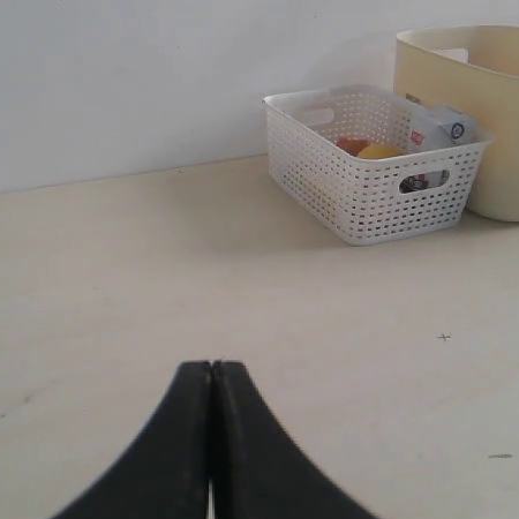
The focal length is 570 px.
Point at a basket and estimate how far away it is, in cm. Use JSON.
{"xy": [352, 193], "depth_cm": 51.7}
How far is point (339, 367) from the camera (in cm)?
40.1
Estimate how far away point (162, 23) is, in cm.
62.2
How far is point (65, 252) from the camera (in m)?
0.545
